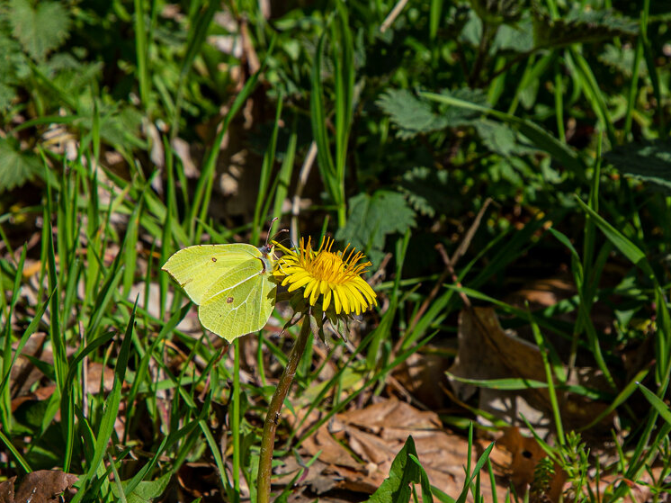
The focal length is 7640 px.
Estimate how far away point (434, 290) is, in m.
2.460
